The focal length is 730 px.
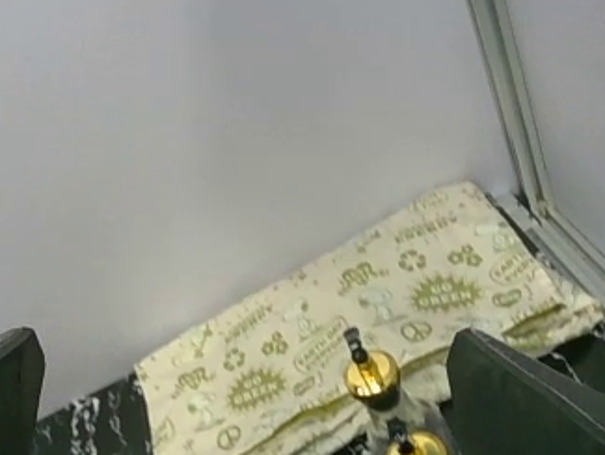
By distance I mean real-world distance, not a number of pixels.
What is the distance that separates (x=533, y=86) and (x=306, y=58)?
24.7 centimetres

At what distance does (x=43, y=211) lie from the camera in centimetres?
78.4

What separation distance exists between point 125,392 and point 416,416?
0.54m

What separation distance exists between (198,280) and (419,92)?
342mm

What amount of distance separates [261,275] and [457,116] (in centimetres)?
30.0

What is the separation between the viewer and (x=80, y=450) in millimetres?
883

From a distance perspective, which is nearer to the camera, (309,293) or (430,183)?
(309,293)

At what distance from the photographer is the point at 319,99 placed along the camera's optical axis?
80.0cm

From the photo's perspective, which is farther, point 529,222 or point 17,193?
point 529,222

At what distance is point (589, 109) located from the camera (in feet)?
2.30

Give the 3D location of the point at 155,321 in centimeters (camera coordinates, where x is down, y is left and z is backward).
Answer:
(11.9, 18.7, -91.2)

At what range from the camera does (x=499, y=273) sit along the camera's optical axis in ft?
2.58

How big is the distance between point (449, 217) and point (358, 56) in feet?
0.71

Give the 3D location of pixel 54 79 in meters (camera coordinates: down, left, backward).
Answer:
(-0.146, 0.245, -0.708)

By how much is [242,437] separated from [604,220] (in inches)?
17.62

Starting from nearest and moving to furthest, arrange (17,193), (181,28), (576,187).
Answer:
(181,28)
(17,193)
(576,187)

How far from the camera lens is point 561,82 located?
732 millimetres

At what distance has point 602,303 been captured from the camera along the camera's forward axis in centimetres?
78.0

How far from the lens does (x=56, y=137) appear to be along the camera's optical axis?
29.20 inches

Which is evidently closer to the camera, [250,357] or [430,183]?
[250,357]

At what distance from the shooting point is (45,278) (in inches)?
32.81

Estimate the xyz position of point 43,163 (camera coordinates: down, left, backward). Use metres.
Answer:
(-0.068, 0.273, -0.753)

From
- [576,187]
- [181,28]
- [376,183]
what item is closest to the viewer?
[181,28]
